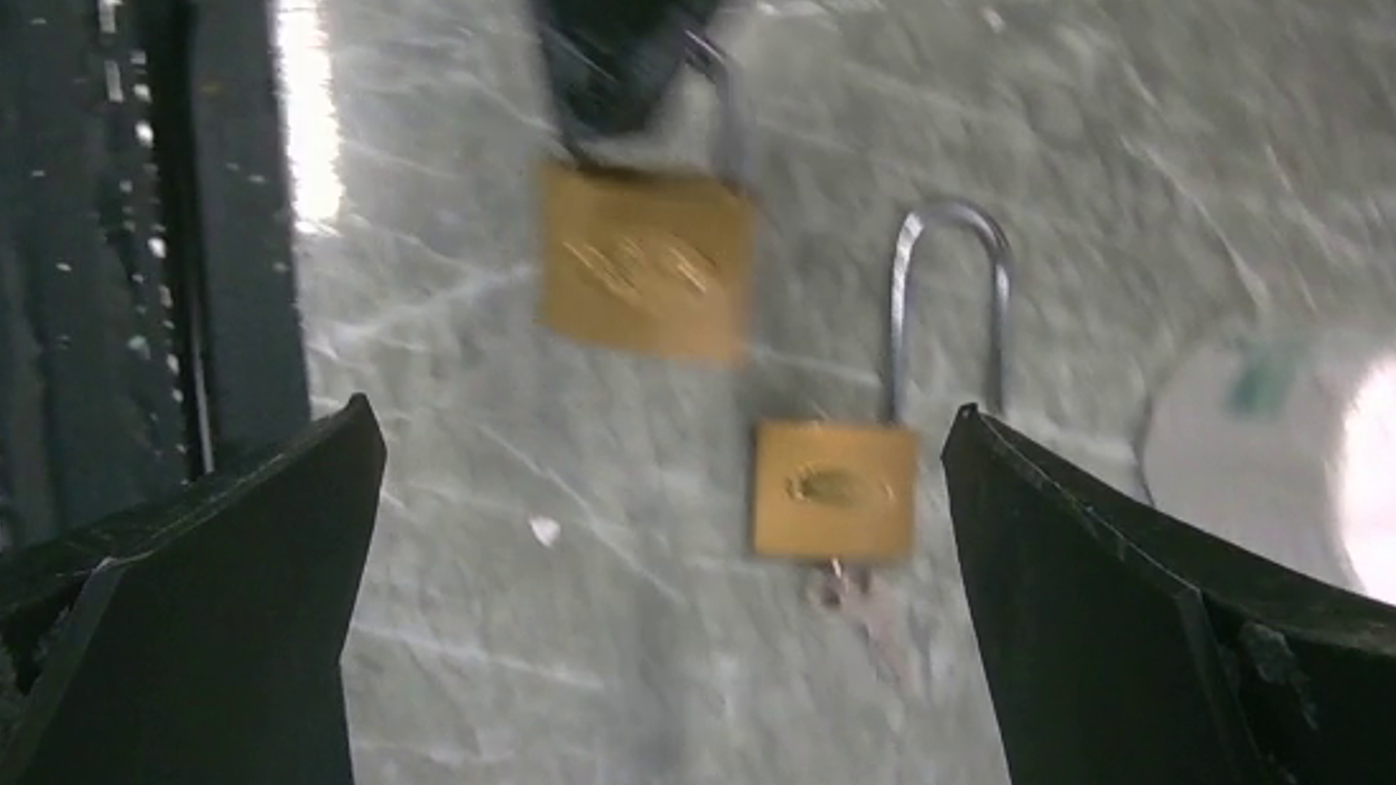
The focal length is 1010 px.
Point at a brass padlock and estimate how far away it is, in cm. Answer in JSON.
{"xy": [650, 248], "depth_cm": 16.2}
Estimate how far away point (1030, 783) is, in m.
0.113
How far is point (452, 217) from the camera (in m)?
0.341
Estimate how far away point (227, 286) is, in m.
0.338
